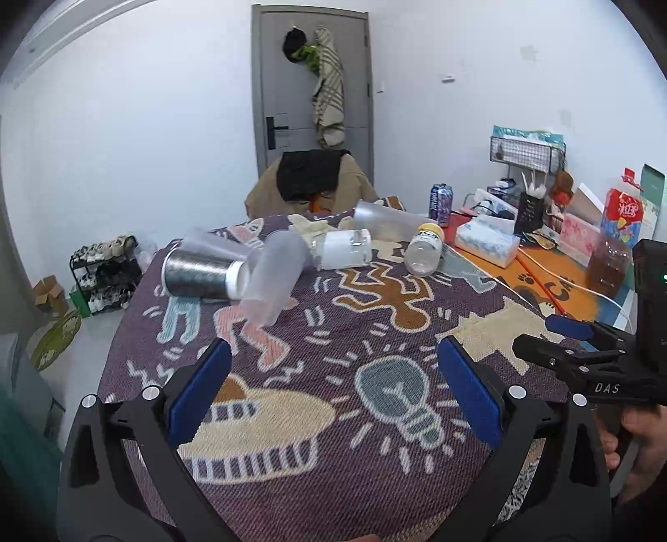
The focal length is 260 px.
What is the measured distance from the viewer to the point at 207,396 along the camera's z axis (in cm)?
8.1

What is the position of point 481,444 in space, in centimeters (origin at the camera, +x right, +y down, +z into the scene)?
(14.5, 17.3, 17.4)

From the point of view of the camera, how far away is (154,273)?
44.8 cm

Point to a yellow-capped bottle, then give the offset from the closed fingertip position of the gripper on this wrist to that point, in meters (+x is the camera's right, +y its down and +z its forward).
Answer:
[425,249], offset (0.159, -0.065, 0.296)

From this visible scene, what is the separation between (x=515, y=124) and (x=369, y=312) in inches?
39.12

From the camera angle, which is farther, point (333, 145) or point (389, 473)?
point (333, 145)

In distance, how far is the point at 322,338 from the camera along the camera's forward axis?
322mm

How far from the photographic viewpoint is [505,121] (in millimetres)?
754

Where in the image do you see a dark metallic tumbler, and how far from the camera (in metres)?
(198, 274), 0.362 metres

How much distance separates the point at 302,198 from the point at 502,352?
100.5 cm

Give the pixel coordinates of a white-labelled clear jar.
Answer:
(343,249)

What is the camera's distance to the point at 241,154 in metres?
1.565

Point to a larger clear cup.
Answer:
(384, 222)

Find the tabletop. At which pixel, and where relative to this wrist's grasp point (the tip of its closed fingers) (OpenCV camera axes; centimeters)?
(333, 479), offset (0.0, 14.8, 3.5)

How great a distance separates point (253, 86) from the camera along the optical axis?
1352 mm

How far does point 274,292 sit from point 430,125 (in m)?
1.347

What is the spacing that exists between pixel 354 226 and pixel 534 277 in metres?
0.428

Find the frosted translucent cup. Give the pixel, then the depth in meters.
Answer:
(274,284), 0.358 meters

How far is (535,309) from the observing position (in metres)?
0.321

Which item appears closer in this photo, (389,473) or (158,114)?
(389,473)

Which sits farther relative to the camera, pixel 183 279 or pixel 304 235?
pixel 304 235

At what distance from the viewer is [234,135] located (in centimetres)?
148.4

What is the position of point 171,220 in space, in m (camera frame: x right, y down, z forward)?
(-1.173, -0.339, 1.570)
